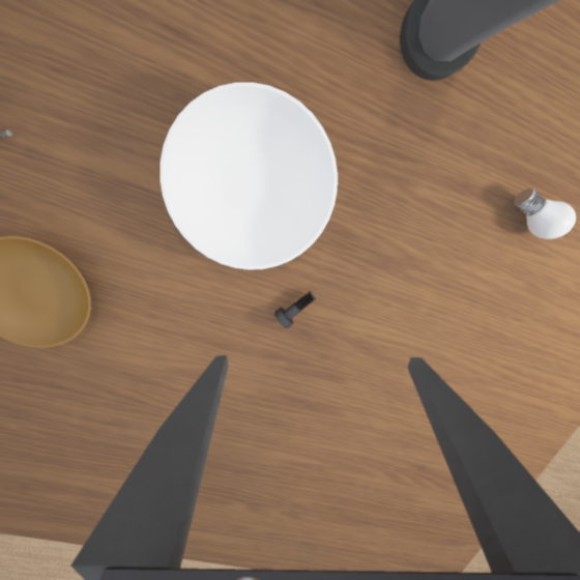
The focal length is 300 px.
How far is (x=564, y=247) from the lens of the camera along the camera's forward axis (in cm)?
45.0

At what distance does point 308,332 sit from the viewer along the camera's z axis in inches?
18.21

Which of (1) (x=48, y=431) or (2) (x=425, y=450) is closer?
(1) (x=48, y=431)

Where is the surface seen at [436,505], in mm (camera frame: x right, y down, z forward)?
(296, 436, 615)

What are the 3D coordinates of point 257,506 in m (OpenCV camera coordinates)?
(-0.062, 0.410, 0.575)

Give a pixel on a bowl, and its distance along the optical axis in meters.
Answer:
(249, 175), 0.379 meters

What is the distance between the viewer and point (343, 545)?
632 mm

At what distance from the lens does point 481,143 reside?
0.39 m

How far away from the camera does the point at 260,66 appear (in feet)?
1.14

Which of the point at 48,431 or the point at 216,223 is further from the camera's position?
the point at 48,431

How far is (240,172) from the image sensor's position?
0.38 meters

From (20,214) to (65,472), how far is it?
1.394ft

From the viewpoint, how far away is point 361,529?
62.1cm

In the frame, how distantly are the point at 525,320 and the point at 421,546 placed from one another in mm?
537

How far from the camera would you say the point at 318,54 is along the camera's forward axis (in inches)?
13.65

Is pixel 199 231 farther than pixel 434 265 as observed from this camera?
No

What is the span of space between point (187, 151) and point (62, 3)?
18.5 centimetres

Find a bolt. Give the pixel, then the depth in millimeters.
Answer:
(293, 310), 424 millimeters

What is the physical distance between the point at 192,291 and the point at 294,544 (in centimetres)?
56.8

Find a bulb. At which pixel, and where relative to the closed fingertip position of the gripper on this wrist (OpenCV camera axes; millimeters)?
[545,214], offset (317, -123, 276)
